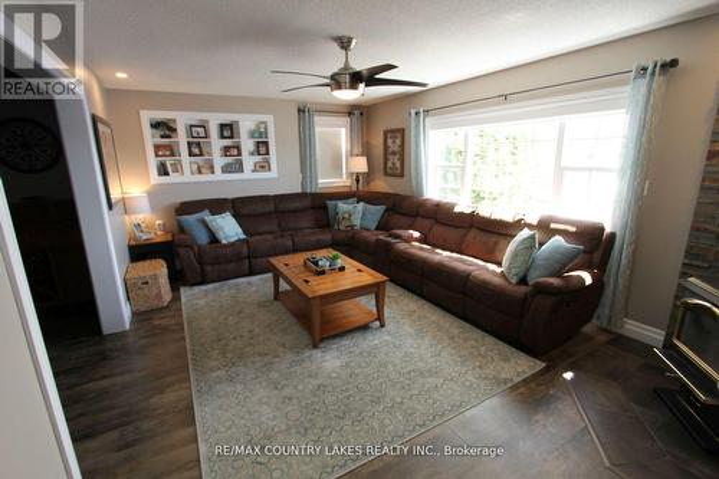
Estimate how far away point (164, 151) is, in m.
4.49
